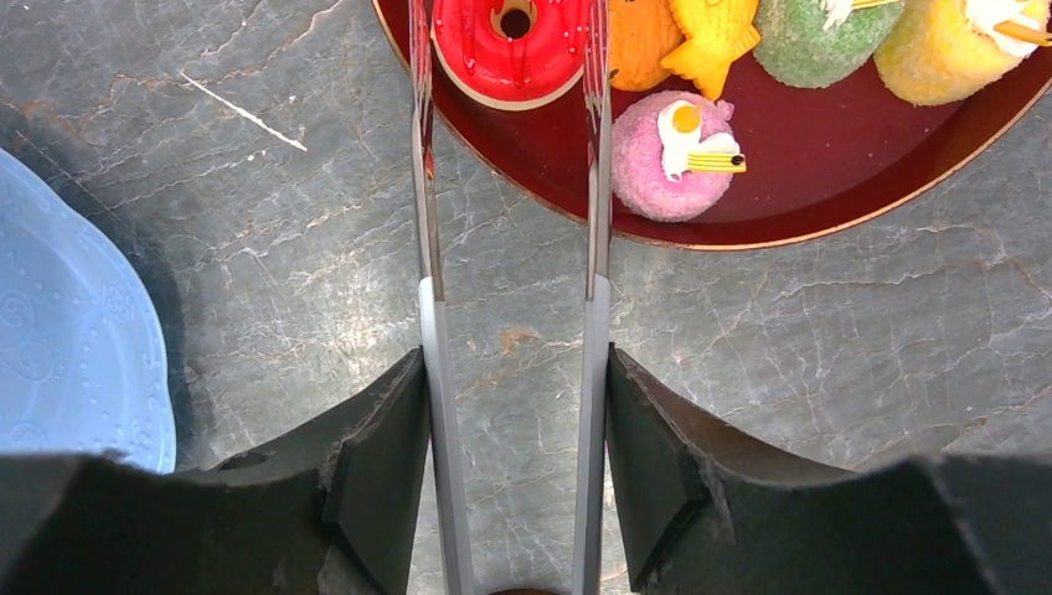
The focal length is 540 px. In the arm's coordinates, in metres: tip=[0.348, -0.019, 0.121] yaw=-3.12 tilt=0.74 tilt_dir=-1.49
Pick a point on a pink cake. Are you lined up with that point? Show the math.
Pink cake: pixel (666, 201)
Going straight down, the gripper lands at: (532, 299)
Error right in the image ≈ 0.055 m
Error up in the image ≈ 0.046 m
Image right, in the arm's axes = (cos(yaw), sin(yaw)) = (cos(-3.12), sin(-3.12)) = (-1.000, -0.022)
Image up, in the arm's axes = (-sin(yaw), cos(yaw)) = (0.022, -1.000)
Move = error right · image right + error up · image up = 0.055 · (-1.000, -0.022) + 0.046 · (0.022, -1.000) = (-0.054, -0.047) m
Target = tip + move = (0.348, -0.019) + (-0.054, -0.047) = (0.294, -0.066) m
Length of the move = √((-0.054)² + (-0.047)²) = 0.072 m
Lined up (within 0.02 m)? 0.072 ≥ 0.02, so no
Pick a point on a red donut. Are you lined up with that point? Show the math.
Red donut: pixel (509, 42)
Going straight down, the gripper lands at: (532, 299)
Error right in the image ≈ -0.009 m
Error up in the image ≈ 0.107 m
Image right, in the arm's axes = (cos(yaw), sin(yaw)) = (cos(-3.12), sin(-3.12)) = (-1.000, -0.022)
Image up, in the arm's axes = (-sin(yaw), cos(yaw)) = (0.022, -1.000)
Move = error right · image right + error up · image up = -0.009 · (-1.000, -0.022) + 0.107 · (0.022, -1.000) = (0.011, -0.107) m
Target = tip + move = (0.348, -0.019) + (0.011, -0.107) = (0.359, -0.126) m
Length of the move = √(0.011² + (-0.107)²) = 0.108 m
Lined up (within 0.02 m)? 0.108 ≥ 0.02, so no
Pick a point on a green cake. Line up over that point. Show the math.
Green cake: pixel (816, 46)
Going straight down, the gripper lands at: (532, 299)
Error right in the image ≈ 0.109 m
Error up in the image ≈ 0.105 m
Image right, in the arm's axes = (cos(yaw), sin(yaw)) = (cos(-3.12), sin(-3.12)) = (-1.000, -0.022)
Image up, in the arm's axes = (-sin(yaw), cos(yaw)) = (0.022, -1.000)
Move = error right · image right + error up · image up = 0.109 · (-1.000, -0.022) + 0.105 · (0.022, -1.000) = (-0.107, -0.107) m
Target = tip + move = (0.348, -0.019) + (-0.107, -0.107) = (0.241, -0.126) m
Length of the move = √((-0.107)² + (-0.107)²) = 0.151 m
Lined up already (within 0.02 m)? 0.151 ≥ 0.02, so no
